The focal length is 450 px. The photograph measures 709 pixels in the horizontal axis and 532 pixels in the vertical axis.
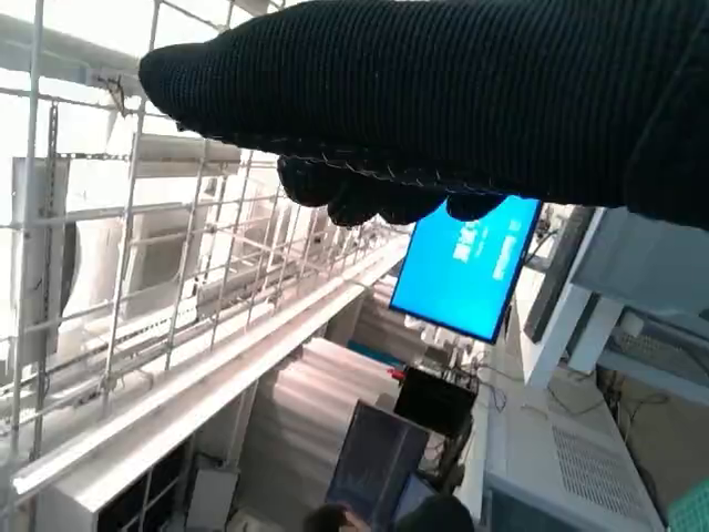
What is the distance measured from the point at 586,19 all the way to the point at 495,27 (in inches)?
0.40

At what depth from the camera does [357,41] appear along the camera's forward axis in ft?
0.20

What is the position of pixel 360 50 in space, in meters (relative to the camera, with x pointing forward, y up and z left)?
(0.061, 0.029, -0.001)

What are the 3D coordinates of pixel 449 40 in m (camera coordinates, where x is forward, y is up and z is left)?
(0.057, 0.029, -0.012)

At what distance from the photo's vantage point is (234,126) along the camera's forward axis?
0.239 ft

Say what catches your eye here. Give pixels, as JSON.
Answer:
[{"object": "blue screen", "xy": [465, 269]}]

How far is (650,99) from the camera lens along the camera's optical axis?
0.05 m

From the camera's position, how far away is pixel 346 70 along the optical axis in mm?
62

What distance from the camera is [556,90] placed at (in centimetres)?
5.4

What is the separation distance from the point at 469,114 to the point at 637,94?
0.061 feet

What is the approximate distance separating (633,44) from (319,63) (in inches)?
1.52

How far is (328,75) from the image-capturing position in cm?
6.3

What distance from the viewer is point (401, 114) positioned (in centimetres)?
6.1

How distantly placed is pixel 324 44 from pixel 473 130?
0.080ft

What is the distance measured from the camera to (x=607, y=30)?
0.05 m
